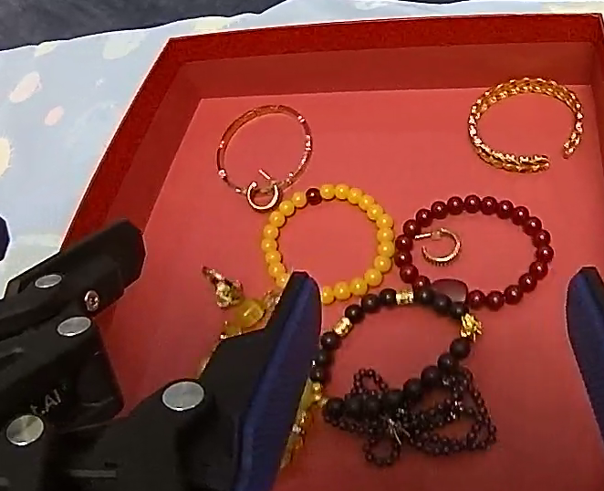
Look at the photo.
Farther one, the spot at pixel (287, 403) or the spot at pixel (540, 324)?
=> The spot at pixel (540, 324).
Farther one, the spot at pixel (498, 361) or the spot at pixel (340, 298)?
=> The spot at pixel (340, 298).
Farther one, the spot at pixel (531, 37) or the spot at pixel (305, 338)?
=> The spot at pixel (531, 37).
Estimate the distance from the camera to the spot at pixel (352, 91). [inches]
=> About 12.1in.
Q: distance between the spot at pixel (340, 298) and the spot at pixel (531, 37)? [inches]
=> About 6.1in.
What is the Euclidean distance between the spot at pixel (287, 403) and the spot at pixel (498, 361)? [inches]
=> About 5.3in.
